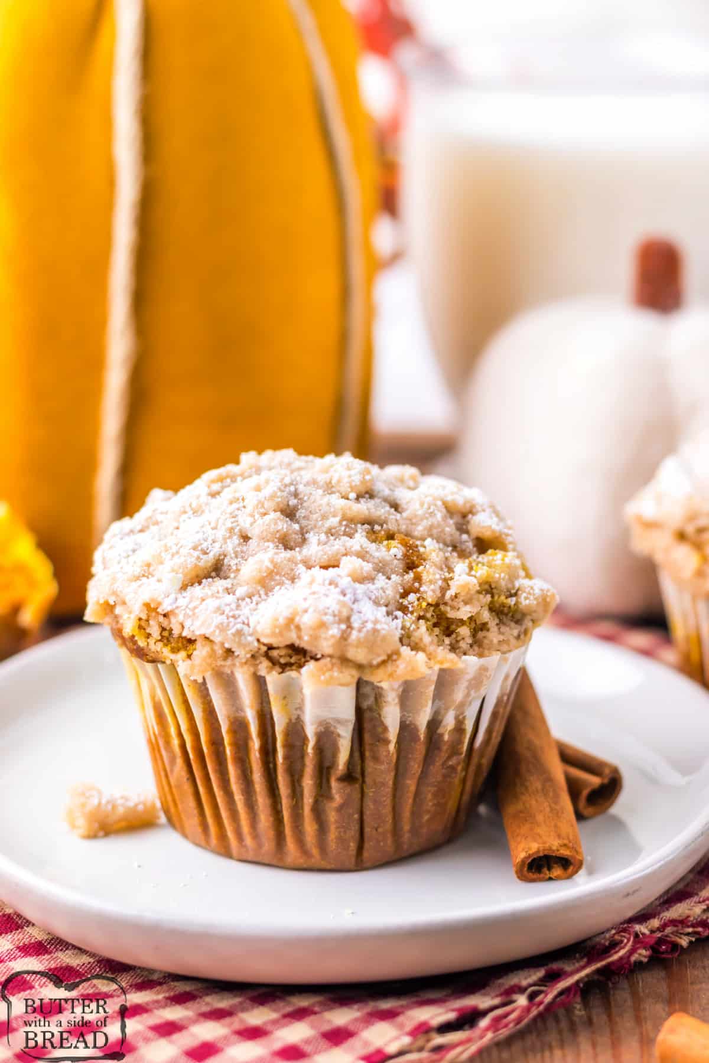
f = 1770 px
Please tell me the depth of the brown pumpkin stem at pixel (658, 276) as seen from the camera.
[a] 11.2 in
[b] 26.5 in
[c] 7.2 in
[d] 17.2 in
[d] 17.2 in
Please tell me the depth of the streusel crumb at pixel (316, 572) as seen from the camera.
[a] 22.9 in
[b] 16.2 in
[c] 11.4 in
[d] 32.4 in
[c] 11.4 in
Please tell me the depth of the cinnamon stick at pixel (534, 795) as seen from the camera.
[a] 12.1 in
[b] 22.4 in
[a] 12.1 in
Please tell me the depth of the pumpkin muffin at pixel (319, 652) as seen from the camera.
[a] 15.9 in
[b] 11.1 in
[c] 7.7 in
[b] 11.1 in
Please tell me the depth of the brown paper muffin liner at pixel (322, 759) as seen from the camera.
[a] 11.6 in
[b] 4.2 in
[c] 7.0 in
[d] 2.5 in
[a] 11.6 in
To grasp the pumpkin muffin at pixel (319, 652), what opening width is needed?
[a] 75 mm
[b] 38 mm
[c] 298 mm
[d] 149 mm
[a] 75 mm
